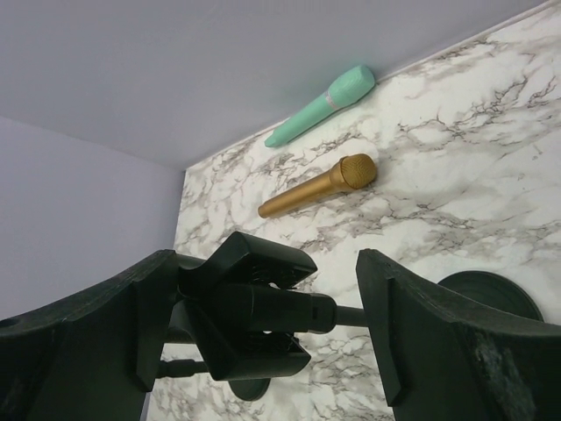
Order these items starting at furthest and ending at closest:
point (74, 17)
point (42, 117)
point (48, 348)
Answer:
point (42, 117), point (74, 17), point (48, 348)

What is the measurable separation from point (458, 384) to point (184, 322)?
0.347 ft

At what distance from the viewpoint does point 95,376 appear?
0.259 feet

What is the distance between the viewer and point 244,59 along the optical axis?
0.512 m

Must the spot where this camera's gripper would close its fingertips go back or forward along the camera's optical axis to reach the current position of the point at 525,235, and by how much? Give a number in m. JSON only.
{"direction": "forward", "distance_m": 0.179}

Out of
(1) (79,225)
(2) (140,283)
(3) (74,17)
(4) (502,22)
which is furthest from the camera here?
(1) (79,225)

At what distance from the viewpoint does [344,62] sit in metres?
0.496

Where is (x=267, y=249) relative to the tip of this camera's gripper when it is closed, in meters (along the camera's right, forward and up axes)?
(0.000, -0.010, 0.005)

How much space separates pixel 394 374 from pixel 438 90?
423mm

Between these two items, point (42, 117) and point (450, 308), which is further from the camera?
point (42, 117)

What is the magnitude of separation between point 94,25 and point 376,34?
384 mm

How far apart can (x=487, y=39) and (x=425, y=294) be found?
434 mm

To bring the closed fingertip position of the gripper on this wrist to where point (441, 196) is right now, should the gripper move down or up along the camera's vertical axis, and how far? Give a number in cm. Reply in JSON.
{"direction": "up", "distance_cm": 3.9}

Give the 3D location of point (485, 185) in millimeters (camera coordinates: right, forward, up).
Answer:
(217, 366, 29)

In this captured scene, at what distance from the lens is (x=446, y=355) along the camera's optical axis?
68mm

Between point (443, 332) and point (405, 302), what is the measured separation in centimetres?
2.1

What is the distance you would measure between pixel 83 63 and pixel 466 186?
1.953 feet

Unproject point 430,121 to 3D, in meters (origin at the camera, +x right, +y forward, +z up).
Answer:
(0.187, 0.432, 0.115)

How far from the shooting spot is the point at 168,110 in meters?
0.676

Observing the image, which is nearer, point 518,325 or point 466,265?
point 518,325

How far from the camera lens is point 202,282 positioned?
0.137 meters

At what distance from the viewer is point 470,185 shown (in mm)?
378

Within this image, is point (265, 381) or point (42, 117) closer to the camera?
point (265, 381)

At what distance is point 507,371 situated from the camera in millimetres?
52

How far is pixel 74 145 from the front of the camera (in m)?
0.822

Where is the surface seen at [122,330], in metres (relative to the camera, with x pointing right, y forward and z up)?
(-0.043, 0.092, -0.032)

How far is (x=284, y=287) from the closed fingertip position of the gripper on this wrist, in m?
0.015
